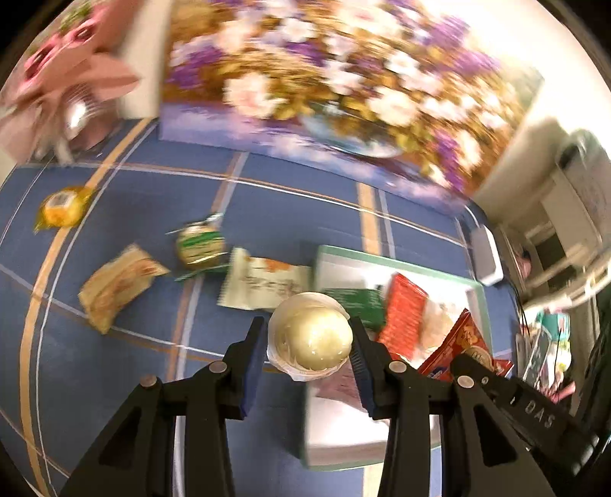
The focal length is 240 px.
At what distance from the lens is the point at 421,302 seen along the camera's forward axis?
0.280 m

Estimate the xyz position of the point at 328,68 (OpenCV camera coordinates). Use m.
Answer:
(0.030, -0.243, 0.249)

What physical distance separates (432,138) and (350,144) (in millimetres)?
138

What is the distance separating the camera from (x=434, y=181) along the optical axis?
368 millimetres

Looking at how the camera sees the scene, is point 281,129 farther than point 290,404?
Yes

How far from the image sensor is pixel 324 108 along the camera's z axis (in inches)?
11.59

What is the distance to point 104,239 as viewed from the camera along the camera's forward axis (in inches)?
8.32

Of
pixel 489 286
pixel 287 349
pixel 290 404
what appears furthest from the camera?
pixel 489 286

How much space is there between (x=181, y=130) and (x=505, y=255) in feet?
2.641

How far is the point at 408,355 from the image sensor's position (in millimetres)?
230

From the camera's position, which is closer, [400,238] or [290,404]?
[290,404]

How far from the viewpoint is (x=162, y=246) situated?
0.233m

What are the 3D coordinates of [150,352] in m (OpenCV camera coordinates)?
(-0.150, 0.097, 0.175)

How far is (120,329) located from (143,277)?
0.215 feet

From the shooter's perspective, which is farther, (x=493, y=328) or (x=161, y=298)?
(x=493, y=328)

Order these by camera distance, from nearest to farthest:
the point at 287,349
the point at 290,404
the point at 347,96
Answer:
the point at 287,349 → the point at 290,404 → the point at 347,96

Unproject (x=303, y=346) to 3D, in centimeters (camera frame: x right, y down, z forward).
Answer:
(-0.1, 3.9, 8.8)

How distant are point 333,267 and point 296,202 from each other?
0.349 feet

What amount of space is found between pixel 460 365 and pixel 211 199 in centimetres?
31.9

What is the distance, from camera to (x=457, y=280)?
0.305m

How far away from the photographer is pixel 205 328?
205 mm

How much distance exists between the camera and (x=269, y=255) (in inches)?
10.48

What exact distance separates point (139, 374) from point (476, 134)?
1.850 ft
